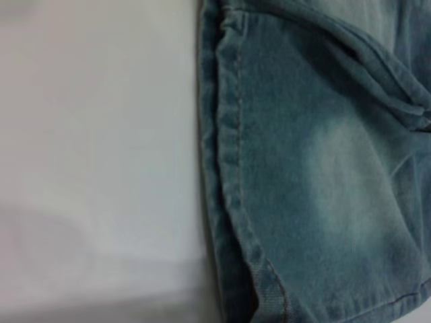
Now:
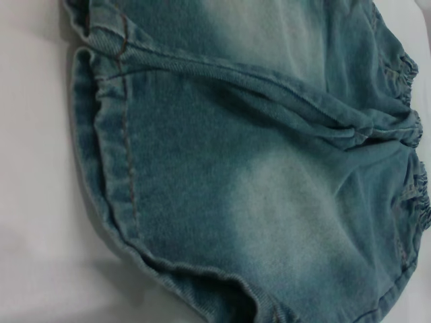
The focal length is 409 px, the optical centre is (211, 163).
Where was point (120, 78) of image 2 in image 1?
[242, 12]
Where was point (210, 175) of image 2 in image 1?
[296, 125]
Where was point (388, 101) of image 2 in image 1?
out of view
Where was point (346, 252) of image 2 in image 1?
[398, 230]
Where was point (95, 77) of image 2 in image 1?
[224, 7]
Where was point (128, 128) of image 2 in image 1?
[239, 62]
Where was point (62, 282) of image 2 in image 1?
[179, 185]
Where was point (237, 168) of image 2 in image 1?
[317, 125]
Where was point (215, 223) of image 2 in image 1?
[296, 169]
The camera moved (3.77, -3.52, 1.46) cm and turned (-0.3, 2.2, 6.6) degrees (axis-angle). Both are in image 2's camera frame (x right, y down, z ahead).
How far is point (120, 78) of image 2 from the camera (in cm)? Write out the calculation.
In image 1: (242, 12)
Lens distortion: small
With the camera's turn undone = (242, 12) rotated by (0.3, -2.2, -6.6) degrees = (209, 8)
Shift in x = 209 − 120 = 89 px
Pixels from centre = 209 − 211 = -2 px
Depth = (focal length × move right − pixels from centre × move ahead) / shift = (409 × 3.77 − (-2) × 1.46) / 89 = (1541.93 − (-2.92)) / 89 = 1544.85 / 89 = 17.4 cm
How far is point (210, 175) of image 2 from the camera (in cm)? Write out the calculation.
In image 1: (296, 125)
Lens distortion: small
With the camera's turn undone = (296, 125) rotated by (0.3, -2.2, -6.6) degrees = (275, 115)
Shift in x = 275 − 210 = 65 px
Pixels from centre = 275 − 211 = 64 px
Depth = (focal length × move right − pixels from centre × move ahead) / shift = (409 × 3.77 − 64 × 1.46) / 65 = (1541.93 − 93.44) / 65 = 1448.49 / 65 = 22.3 cm
